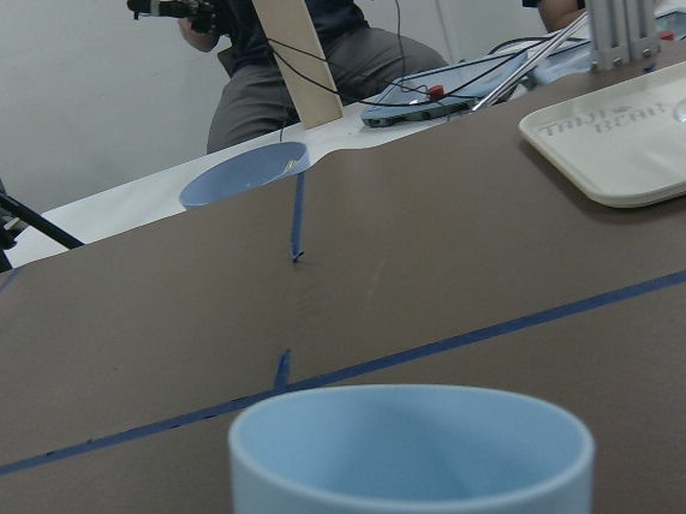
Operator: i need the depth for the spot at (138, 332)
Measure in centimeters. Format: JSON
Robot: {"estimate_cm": 47.9}
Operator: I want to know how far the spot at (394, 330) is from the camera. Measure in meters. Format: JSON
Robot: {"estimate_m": 0.362}
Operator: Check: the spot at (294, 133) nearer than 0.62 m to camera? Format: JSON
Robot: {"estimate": false}
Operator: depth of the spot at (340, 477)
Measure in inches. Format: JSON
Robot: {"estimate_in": 6.3}
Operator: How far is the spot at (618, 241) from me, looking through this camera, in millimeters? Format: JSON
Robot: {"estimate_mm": 361}
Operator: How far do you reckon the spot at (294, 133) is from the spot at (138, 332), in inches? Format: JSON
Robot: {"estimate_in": 34.3}
